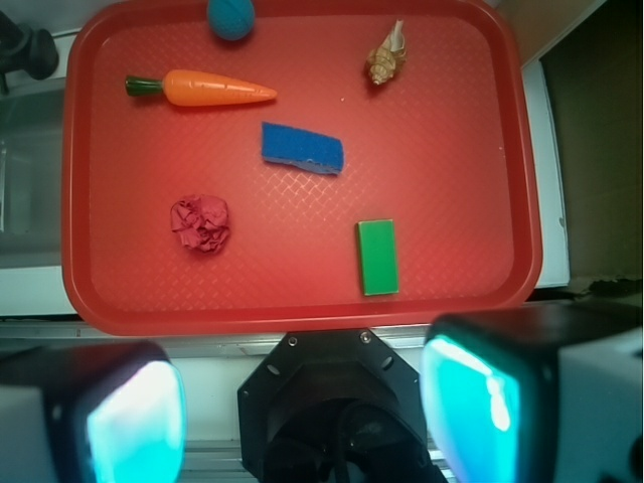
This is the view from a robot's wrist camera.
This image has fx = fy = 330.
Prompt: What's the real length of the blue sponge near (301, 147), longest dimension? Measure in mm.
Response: I make the blue sponge near (301, 147) about 69mm.

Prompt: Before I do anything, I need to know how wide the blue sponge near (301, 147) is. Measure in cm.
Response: 3cm or so.

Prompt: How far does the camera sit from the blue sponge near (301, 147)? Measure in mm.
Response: Depth: 269mm.

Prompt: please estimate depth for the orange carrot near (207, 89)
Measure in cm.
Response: Roughly 27cm.

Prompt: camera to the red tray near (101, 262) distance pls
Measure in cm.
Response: The red tray near (101, 262) sits about 27cm away.

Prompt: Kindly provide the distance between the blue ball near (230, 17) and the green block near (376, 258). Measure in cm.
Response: Approximately 23cm.

